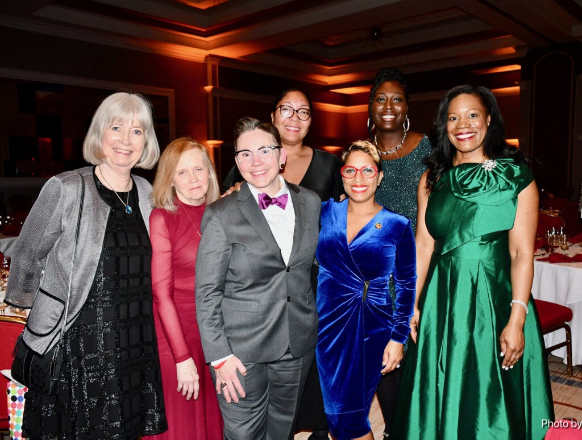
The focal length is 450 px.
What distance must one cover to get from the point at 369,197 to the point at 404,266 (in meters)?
0.34

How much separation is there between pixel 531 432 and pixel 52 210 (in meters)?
2.20

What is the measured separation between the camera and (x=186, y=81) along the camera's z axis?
955 centimetres

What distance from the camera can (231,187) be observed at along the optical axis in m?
2.01

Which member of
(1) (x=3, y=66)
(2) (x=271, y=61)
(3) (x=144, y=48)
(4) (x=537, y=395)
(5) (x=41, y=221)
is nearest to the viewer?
(5) (x=41, y=221)

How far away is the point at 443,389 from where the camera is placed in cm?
199

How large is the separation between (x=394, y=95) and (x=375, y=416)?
2121 millimetres

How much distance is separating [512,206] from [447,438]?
1.03 meters

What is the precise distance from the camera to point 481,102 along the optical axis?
2.01 metres

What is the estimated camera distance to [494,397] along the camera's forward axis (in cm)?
189

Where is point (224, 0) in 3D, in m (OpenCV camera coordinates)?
(-1.19, -3.90, 8.03)

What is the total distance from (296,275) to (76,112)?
7586mm

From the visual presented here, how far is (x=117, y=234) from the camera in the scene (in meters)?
1.80

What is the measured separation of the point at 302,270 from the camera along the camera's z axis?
1.84m

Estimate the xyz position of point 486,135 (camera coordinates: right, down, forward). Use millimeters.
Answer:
(881, -380, 2033)

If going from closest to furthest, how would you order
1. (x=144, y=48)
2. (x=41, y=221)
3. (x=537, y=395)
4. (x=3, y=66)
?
(x=41, y=221) → (x=537, y=395) → (x=3, y=66) → (x=144, y=48)

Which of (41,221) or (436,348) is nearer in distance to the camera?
(41,221)

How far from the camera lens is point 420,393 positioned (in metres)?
2.06

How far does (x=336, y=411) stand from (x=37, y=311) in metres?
1.33

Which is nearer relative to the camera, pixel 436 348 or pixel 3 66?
pixel 436 348

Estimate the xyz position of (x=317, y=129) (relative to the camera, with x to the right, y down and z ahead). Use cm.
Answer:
(76, -260, 1298)

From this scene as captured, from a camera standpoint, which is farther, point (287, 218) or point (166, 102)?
point (166, 102)

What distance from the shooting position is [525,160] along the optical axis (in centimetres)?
200
